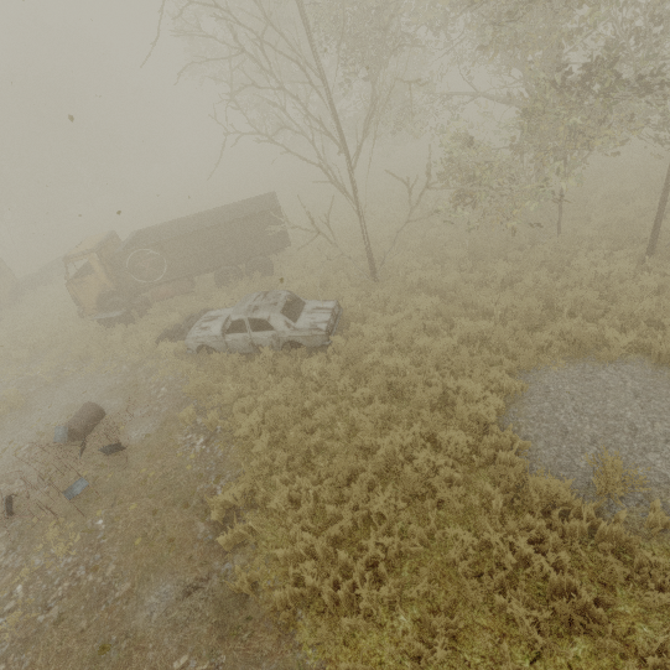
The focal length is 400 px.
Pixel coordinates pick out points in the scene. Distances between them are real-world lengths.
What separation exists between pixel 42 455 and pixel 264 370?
5.74m

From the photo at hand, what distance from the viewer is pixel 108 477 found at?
26.8 feet

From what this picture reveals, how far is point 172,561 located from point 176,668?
5.01ft

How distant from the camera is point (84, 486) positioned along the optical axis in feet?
24.5

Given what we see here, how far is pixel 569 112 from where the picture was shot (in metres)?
8.38

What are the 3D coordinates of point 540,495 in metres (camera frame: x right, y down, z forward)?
(2.88, 2.27, 5.65)

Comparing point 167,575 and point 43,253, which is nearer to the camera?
point 167,575

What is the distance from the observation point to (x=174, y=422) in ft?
30.3

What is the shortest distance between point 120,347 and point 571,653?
43.4ft

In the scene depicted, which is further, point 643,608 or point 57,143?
point 57,143

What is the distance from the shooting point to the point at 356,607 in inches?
201

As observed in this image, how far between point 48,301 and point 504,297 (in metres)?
19.0

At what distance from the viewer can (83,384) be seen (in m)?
11.6

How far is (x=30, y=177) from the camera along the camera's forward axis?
30100mm

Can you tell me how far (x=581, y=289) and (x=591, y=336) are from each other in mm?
1837

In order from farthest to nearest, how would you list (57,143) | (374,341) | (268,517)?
1. (57,143)
2. (374,341)
3. (268,517)

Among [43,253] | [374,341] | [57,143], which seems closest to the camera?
[374,341]

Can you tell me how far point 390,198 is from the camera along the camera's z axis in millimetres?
18658

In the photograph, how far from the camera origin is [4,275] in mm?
17954

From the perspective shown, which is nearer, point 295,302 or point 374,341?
point 374,341
